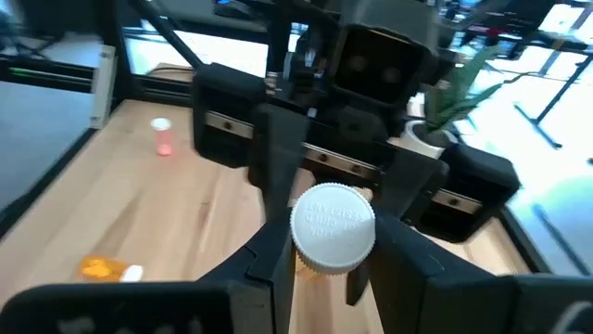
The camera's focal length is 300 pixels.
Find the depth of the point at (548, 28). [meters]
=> 2.123 m
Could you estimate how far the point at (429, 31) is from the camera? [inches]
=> 6.0 in
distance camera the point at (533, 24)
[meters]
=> 2.030 m
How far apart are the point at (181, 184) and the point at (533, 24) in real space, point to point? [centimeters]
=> 255.8 cm
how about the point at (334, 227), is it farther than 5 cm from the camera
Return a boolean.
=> True
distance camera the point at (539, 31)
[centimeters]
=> 208.1 cm
